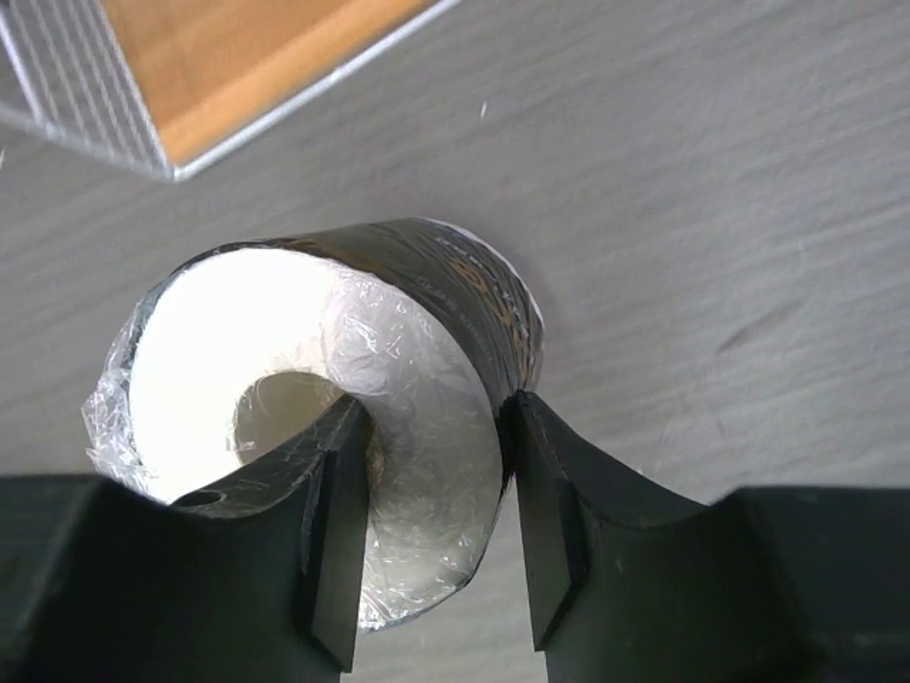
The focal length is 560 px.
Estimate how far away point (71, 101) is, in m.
0.331
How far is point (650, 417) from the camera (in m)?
0.262
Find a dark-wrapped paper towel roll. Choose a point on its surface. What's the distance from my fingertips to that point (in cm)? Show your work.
Where the fingertips would meet: at (446, 408), depth: about 14.9 cm
Dark-wrapped paper towel roll: at (405, 316), depth: about 12.0 cm
Forward = object depth - fingertip depth = 12.0 - 14.9 = -2.9 cm
Right of the fingertips: about -0.8 cm
Down from the fingertips: about -2.3 cm
Distance = sqrt(forward^2 + right^2 + down^2) = sqrt((-2.9)^2 + (-0.8)^2 + (-2.3)^2) = 3.8 cm
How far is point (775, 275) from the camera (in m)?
0.248
